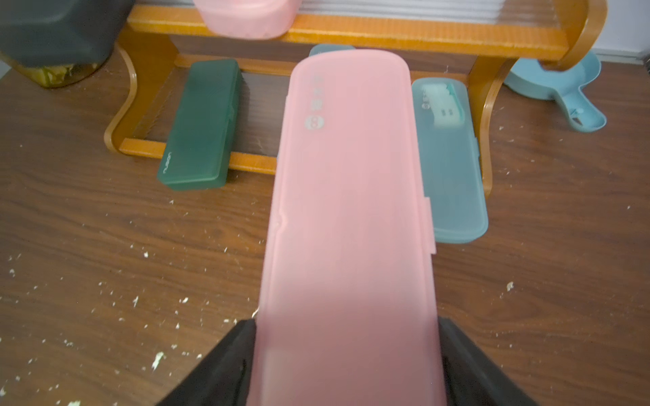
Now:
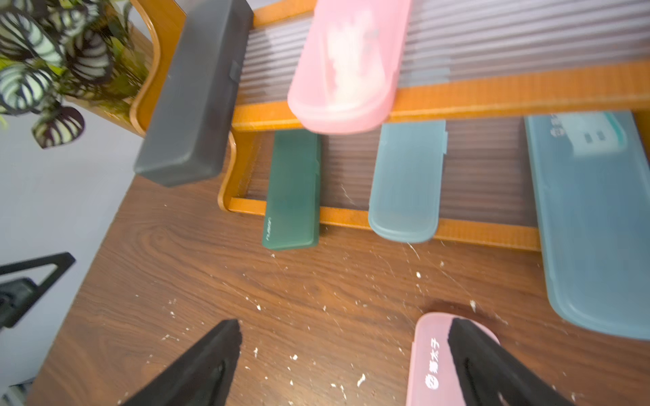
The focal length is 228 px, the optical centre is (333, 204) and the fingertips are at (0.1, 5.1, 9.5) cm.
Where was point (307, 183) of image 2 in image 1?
[218, 124]
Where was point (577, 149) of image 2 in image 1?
[436, 119]
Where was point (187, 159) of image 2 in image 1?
[58, 20]
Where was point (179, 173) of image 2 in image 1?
[45, 43]
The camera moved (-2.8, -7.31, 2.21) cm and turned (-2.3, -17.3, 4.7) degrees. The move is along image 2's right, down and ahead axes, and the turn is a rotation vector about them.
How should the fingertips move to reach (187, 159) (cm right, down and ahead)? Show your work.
Same point in image 1: (58, 20)
Lens distortion: small, but non-square pixels can throw off triangulation
Estimated depth ~ 17.0 cm
Right of the camera ~ -11.0 cm
Down from the camera ~ -3.1 cm
From the fingertips = (right, down, depth) - fingertips = (-11.0, -3.1, 17.0) - (0.1, 5.1, 9.5) = (-11.1, -8.2, 7.5) cm
Is that point where the fingertips would close? no
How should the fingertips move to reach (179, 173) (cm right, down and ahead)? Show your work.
Same point in image 1: (45, 43)
Lens distortion: small, but non-square pixels can throw off triangulation
Estimated depth ~ 17.8 cm
Right of the camera ~ -12.1 cm
Down from the camera ~ -2.2 cm
From the fingertips = (right, down, depth) - fingertips = (-12.1, -2.2, 17.8) - (0.1, 5.1, 9.5) = (-12.2, -7.3, 8.3) cm
Is that point where the fingertips would close? no
